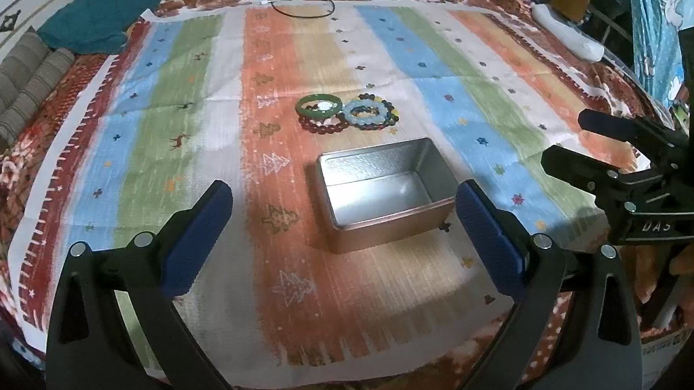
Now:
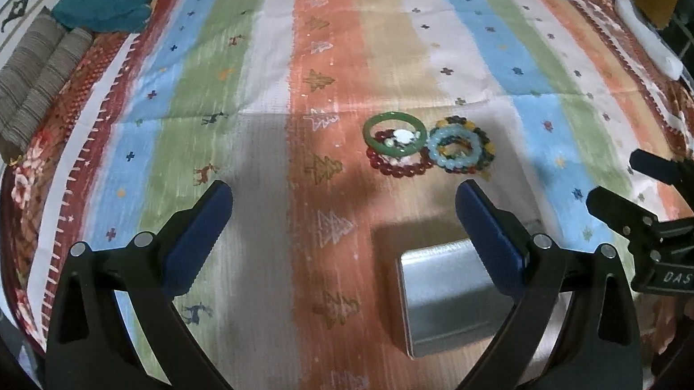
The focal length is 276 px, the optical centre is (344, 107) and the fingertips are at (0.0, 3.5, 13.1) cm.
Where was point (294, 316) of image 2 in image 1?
[247, 226]
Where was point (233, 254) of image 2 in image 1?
[200, 188]
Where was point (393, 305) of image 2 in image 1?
[324, 215]
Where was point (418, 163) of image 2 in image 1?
[337, 124]
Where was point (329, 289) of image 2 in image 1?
[273, 203]
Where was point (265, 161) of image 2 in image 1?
[224, 129]
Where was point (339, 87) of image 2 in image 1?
[278, 82]
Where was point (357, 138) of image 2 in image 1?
[291, 111]
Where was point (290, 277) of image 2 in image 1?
[244, 197]
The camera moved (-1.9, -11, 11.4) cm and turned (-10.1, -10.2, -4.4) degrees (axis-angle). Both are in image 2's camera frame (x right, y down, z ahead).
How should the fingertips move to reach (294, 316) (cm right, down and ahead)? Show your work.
Match in image 1: (247, 226)
Lens distortion: too large to triangulate
Depth ≈ 19.1 cm
Right of the camera ≈ -4.5 cm
Down from the camera ≈ 18.7 cm
From the fingertips = (right, down, depth) − fingertips = (-4.5, 18.7, 19.1) − (0.0, 3.5, 13.1) = (-4.5, 15.2, 6.0) cm
Would the fingertips close on that exact spot? no
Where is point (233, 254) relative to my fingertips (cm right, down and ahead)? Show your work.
Match in image 1: (200, 188)
Lens distortion: too large to triangulate
Depth ≈ 22.6 cm
Right of the camera ≈ -10.9 cm
Down from the camera ≈ 14.5 cm
From the fingertips = (right, down, depth) − fingertips = (-10.9, 14.5, 22.6) − (0.0, 3.5, 13.1) = (-10.9, 11.0, 9.5) cm
Would the fingertips close on that exact spot? no
